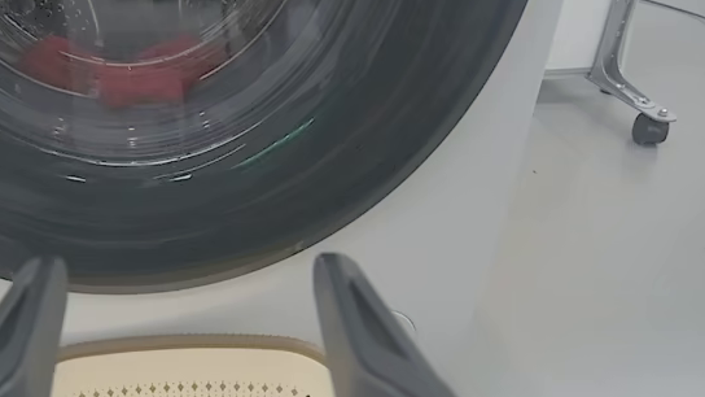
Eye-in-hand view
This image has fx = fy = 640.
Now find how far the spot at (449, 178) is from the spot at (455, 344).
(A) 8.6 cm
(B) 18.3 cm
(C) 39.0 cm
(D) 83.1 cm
B
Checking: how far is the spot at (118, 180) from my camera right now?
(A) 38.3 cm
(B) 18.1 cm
A
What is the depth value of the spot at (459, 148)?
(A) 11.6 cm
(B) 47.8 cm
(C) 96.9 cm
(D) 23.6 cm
B
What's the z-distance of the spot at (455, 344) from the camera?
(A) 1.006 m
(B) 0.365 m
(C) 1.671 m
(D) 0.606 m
D
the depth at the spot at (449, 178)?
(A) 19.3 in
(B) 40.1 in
A
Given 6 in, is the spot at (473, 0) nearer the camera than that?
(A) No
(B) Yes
A
